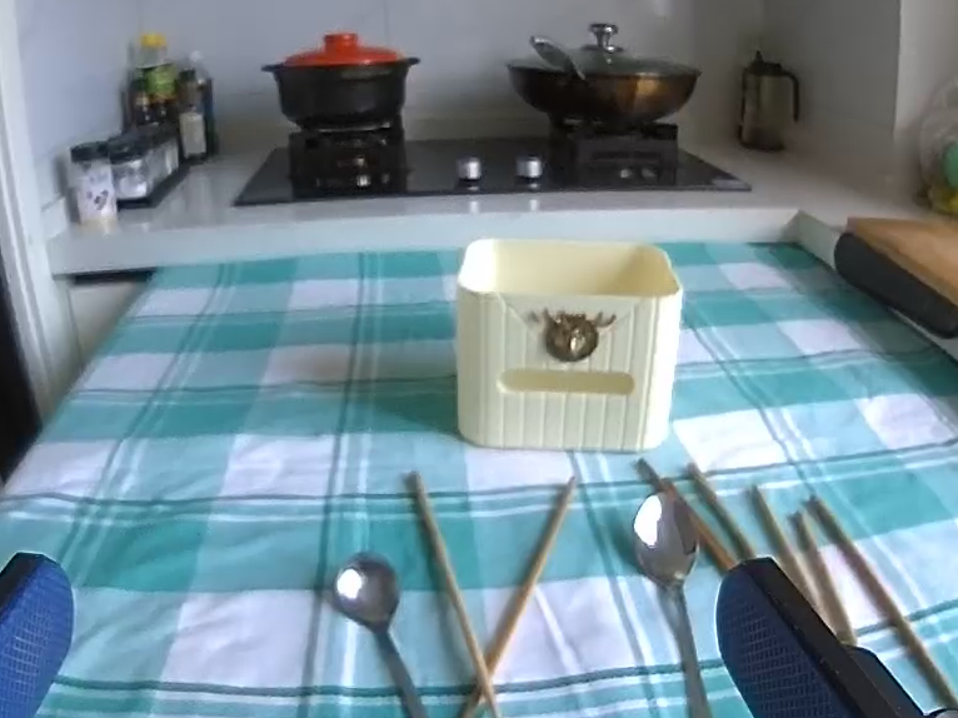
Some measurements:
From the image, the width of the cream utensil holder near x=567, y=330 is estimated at 159 millimetres.
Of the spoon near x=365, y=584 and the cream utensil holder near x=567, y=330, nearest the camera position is the spoon.
